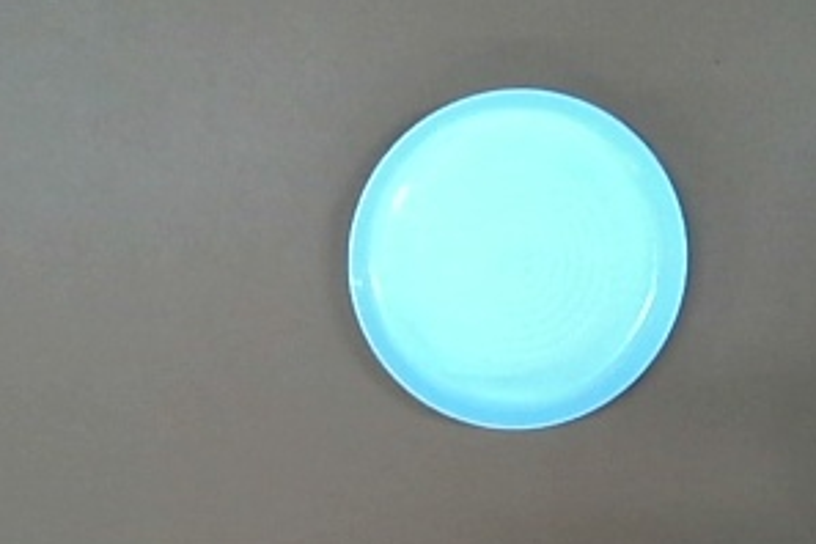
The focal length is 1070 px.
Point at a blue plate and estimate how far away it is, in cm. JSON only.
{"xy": [517, 234], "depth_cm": 59.3}
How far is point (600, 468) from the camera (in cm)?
62.2
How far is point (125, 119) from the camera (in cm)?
60.0
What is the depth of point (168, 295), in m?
0.616
